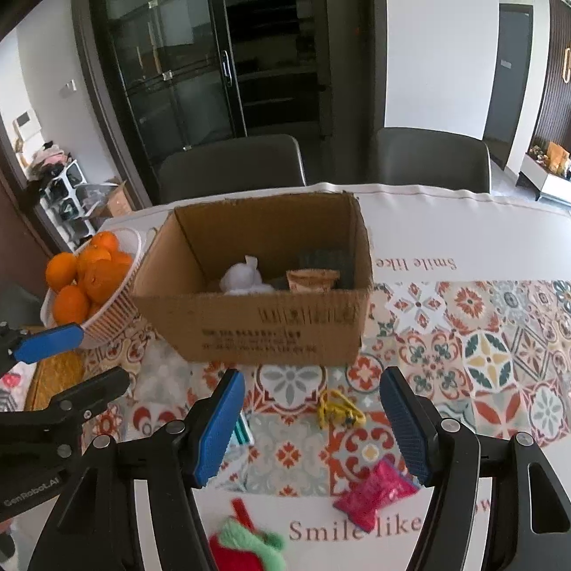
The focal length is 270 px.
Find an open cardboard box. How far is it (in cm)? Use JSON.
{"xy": [263, 321], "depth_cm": 24.1}
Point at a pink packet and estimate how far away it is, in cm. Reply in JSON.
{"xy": [373, 494], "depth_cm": 21.7}
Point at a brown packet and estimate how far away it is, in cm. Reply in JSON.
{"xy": [312, 279], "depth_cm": 32.7}
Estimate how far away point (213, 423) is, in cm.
8.1
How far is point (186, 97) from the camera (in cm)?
102.7
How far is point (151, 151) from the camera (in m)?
1.262
